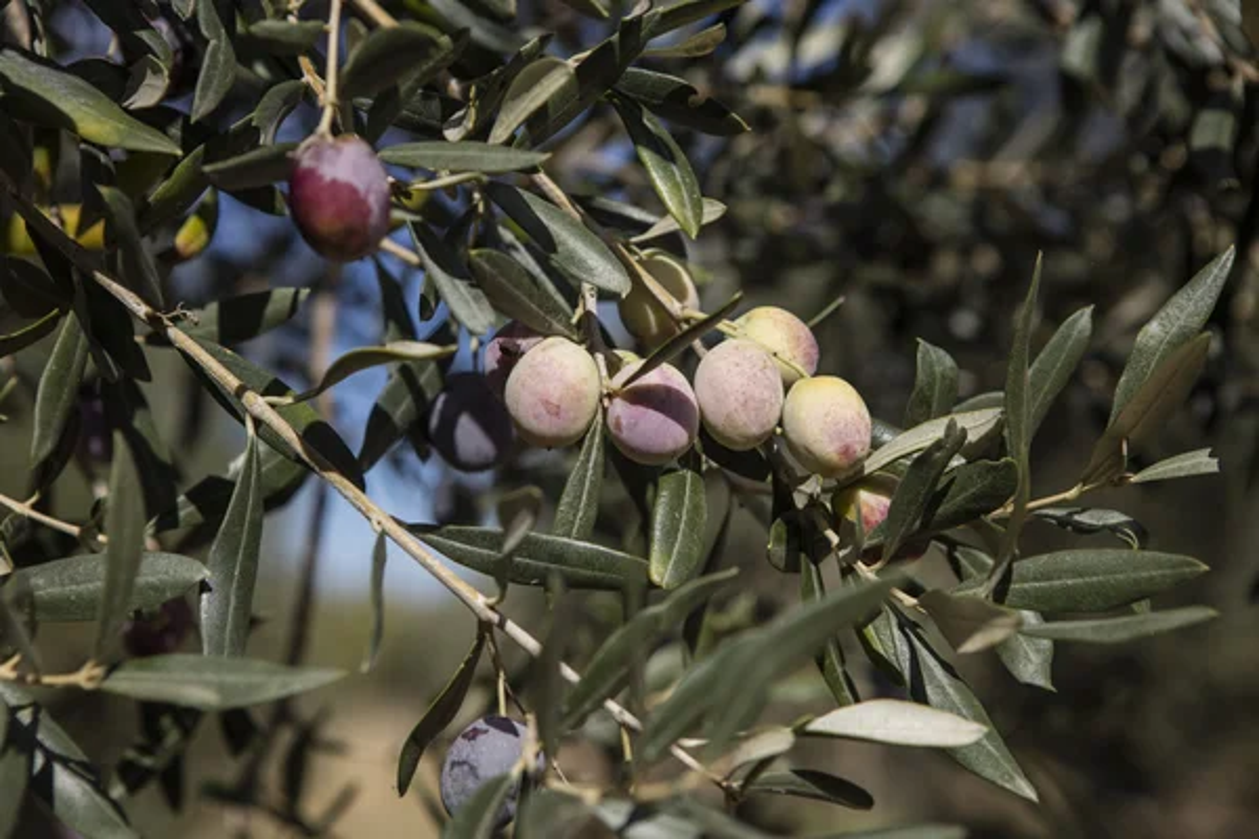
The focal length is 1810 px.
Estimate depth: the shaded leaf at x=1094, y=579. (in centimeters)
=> 35.5 cm, roughly.
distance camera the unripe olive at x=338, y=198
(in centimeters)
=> Close to 31.6 cm.
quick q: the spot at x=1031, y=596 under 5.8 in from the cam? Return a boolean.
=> False
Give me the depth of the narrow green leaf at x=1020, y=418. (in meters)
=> Its depth is about 0.343 m.
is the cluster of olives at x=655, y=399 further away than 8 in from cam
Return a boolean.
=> True
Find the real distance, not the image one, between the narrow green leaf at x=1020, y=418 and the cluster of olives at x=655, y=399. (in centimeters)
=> roughly 6.9 cm
